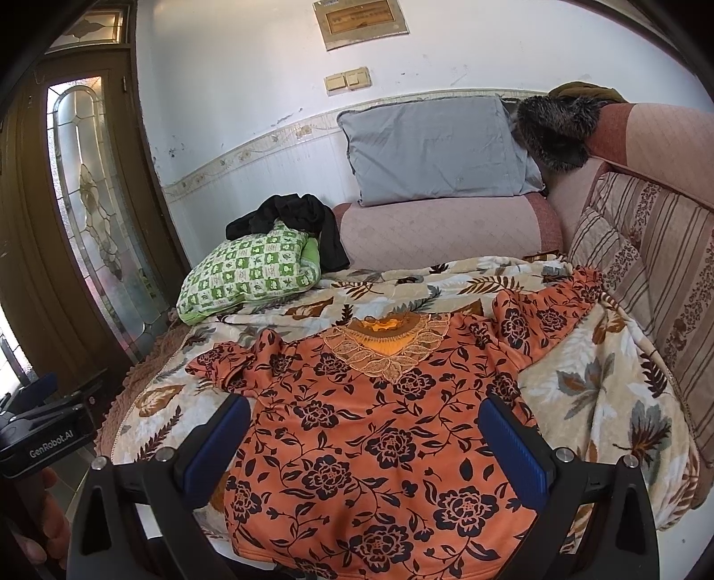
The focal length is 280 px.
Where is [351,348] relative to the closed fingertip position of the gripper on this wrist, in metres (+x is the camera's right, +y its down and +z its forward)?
(-0.024, 0.036, 0.453)

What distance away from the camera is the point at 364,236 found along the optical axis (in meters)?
0.832

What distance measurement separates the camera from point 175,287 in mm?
1203

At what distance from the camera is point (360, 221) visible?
85.6 centimetres

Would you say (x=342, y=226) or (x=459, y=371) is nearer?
(x=459, y=371)

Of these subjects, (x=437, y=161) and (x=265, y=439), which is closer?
(x=265, y=439)

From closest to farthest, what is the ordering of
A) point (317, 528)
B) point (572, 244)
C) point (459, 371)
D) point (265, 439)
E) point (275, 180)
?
point (317, 528) < point (265, 439) < point (459, 371) < point (572, 244) < point (275, 180)

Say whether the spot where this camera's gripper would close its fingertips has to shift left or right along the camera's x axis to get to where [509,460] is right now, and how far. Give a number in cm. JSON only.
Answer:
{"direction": "right", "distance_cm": 5.3}

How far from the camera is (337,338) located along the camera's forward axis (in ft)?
1.954

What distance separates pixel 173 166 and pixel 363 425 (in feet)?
5.029

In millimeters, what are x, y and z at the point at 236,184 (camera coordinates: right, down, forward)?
(-586, -604, 1077)

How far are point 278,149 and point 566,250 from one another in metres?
1.147

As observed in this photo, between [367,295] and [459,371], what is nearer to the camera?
[459,371]

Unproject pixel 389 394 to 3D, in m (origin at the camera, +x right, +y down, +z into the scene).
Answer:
(0.045, 0.136, 0.454)

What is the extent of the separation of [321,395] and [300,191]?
0.903m

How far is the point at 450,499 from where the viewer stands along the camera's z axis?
27.4cm

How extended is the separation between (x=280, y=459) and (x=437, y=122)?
1.005 metres

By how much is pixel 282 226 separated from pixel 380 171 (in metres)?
0.380

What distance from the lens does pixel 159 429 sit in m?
0.455

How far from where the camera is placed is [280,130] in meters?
0.910

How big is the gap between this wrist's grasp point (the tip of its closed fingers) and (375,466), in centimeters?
26.8

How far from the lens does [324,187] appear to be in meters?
1.030

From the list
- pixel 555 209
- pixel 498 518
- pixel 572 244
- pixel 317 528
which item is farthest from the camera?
pixel 555 209

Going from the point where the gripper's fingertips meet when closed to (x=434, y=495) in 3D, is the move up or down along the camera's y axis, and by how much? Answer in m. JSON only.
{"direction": "down", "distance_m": 0.190}

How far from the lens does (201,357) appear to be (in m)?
0.565

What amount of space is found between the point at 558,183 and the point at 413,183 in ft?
1.760

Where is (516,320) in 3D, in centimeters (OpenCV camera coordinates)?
(29.6, 1.1, 47.1)
